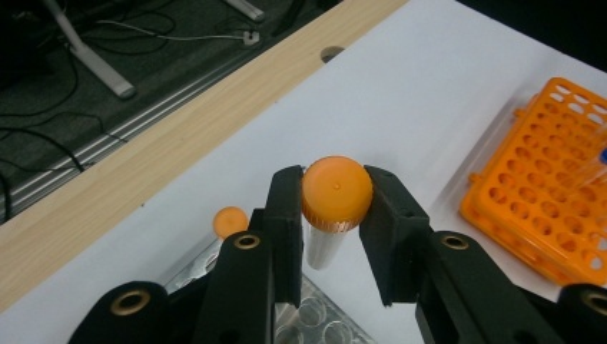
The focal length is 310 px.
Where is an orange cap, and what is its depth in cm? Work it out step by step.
Location: (335, 182)
Opposite edges: (337, 156), (337, 231)
Size in pixels = 231 − 156 = 75 px
Actual size ≈ 2.2 cm
Distance = focal length × actual size ÷ size in pixels = 310 × 2.2 ÷ 75 = 9.1 cm
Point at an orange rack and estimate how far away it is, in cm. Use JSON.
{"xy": [540, 215], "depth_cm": 28.9}
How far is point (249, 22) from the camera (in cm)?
151.9
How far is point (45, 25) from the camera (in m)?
1.429
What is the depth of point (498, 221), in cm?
29.0
